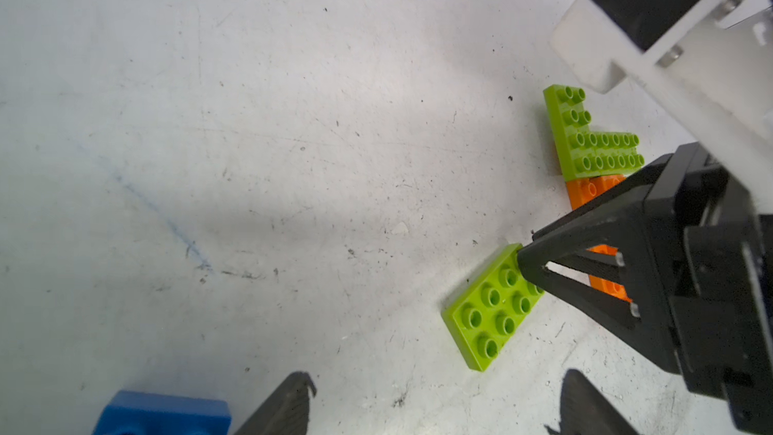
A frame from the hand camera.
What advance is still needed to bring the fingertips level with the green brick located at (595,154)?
0.168 m
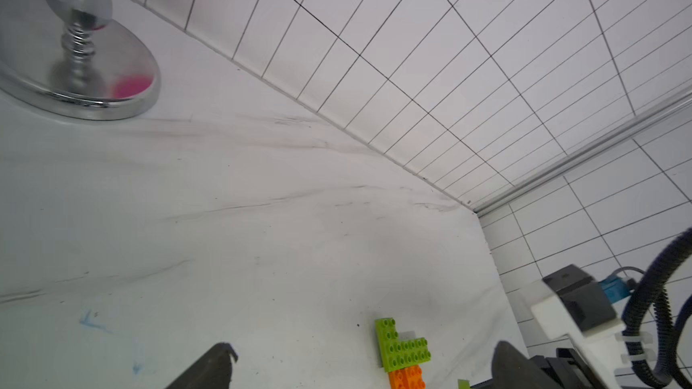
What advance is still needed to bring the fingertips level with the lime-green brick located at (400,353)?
0.188 m
